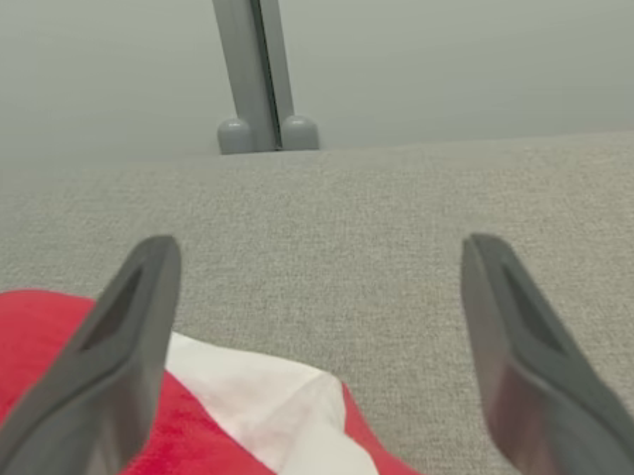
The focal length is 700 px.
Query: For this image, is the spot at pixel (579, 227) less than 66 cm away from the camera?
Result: yes
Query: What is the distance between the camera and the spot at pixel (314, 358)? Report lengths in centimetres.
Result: Close to 27.0 cm.
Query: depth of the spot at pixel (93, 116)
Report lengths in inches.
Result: 30.4 in, roughly.
